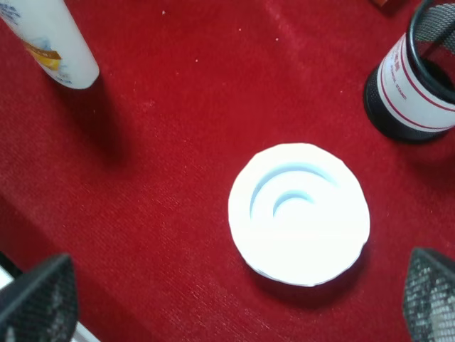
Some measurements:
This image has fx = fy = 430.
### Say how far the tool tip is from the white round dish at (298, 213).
That's about 21.8 centimeters.

